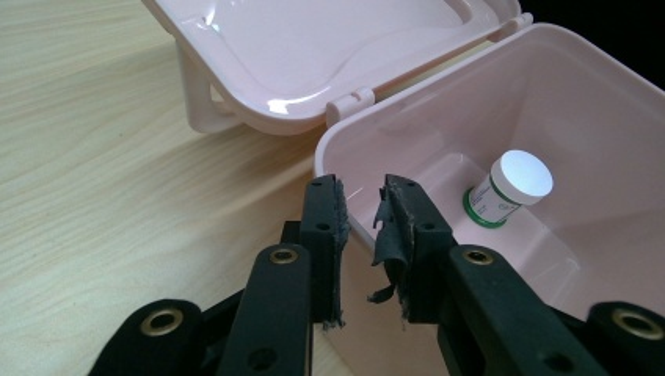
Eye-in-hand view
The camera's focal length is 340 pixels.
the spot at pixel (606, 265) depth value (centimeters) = 25
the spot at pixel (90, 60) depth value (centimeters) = 28
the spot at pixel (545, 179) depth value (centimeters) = 24
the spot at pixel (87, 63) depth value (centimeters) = 28
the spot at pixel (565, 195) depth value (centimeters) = 26
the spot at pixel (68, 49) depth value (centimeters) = 29
